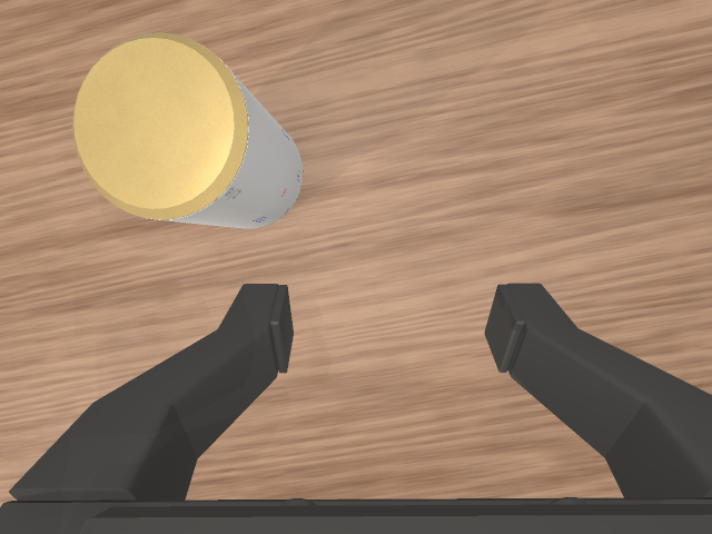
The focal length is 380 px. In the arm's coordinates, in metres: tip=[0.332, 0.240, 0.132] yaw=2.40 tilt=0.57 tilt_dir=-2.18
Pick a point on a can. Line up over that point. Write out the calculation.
Can: at (181, 137)
Where the gripper would land: (387, 269)
Gap right in the image ≈ -0.082 m
Gap up in the image ≈ 0.059 m
Image right, in the arm's axes = (cos(yaw), sin(yaw)) = (cos(2.40), sin(2.40)) = (-0.737, 0.675)
Image up, in the arm's axes = (-sin(yaw), cos(yaw)) = (-0.675, -0.737)
Move = gap right × image right + gap up × image up = -0.082 × (-0.737, 0.675) + 0.059 × (-0.675, -0.737) = (0.021, -0.099) m
Goal = tip + move = (0.332, 0.240) + (0.021, -0.099) = (0.353, 0.141) m
Distance to move = √(0.021² + (-0.099)²) = 0.101 m
Lined up already (within 0.02 m)? 0.101 ≥ 0.02, so no
